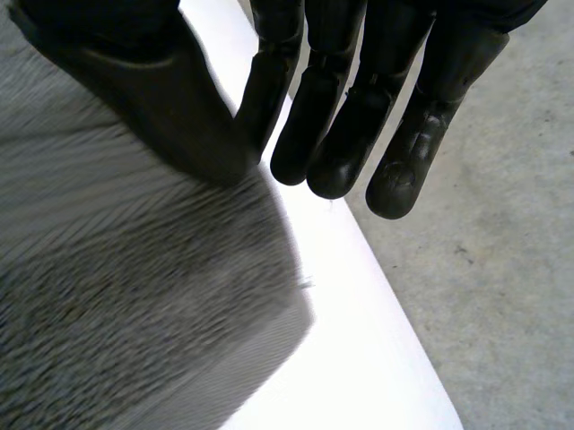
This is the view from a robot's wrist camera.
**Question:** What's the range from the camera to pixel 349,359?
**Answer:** roughly 32.6 centimeters

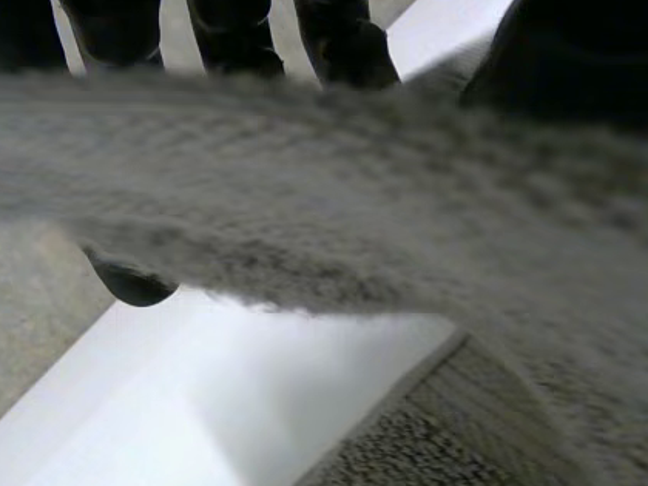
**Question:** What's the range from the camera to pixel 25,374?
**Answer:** roughly 46.6 centimeters

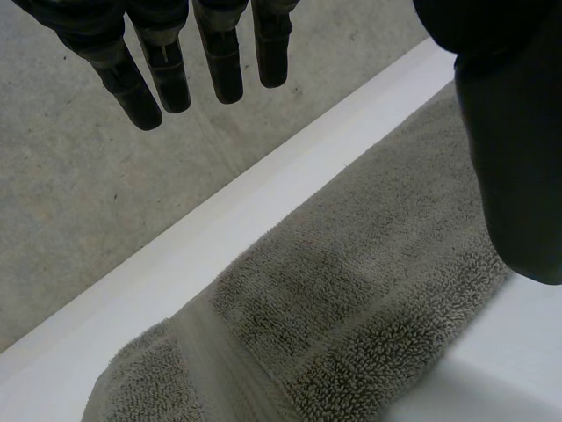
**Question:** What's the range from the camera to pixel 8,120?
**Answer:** roughly 51.3 centimeters

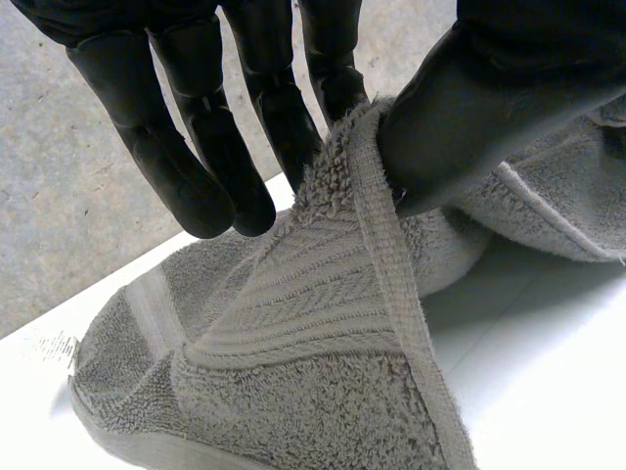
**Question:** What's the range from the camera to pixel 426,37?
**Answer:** roughly 89.0 centimeters

